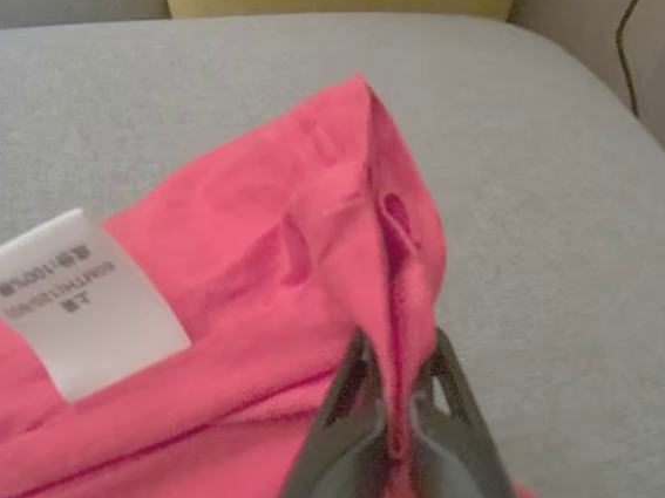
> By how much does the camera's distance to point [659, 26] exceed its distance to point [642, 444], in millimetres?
177 millimetres.
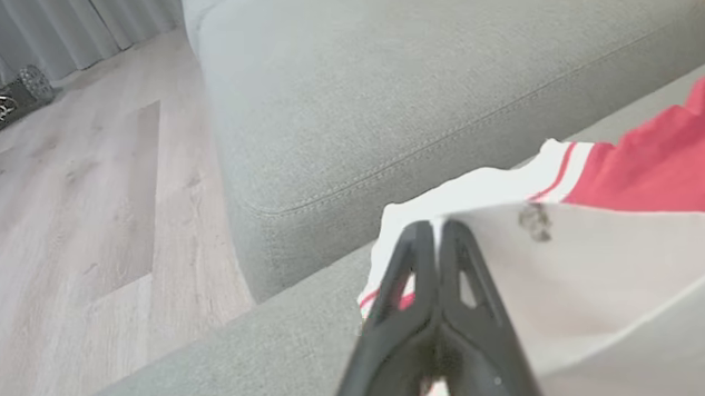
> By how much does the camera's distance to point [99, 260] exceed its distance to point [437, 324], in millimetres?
1223 millimetres.
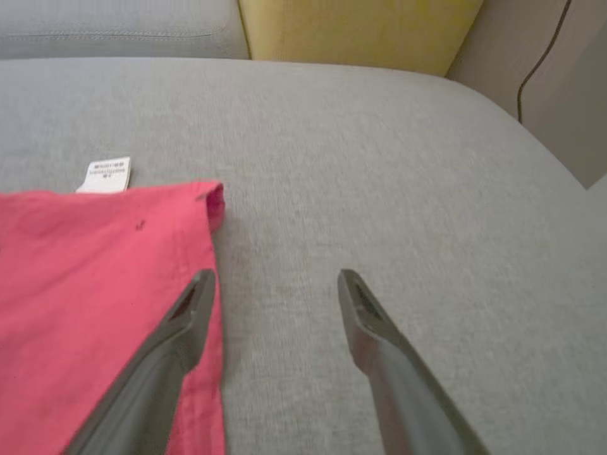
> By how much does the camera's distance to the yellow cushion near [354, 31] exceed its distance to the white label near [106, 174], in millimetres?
272 millimetres.
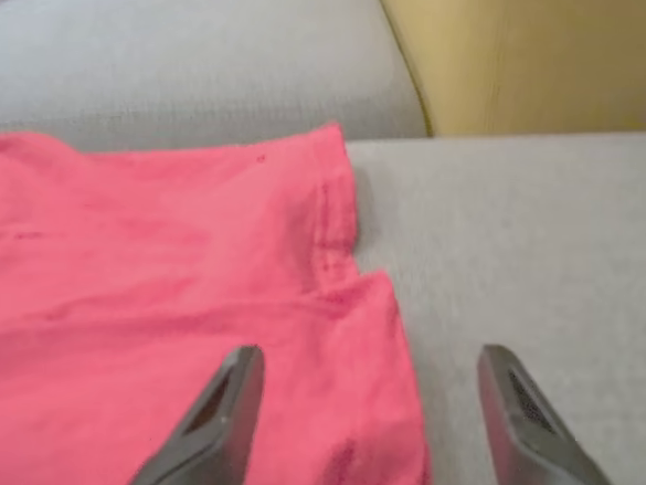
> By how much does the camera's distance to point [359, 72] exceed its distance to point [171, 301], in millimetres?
348 millimetres.
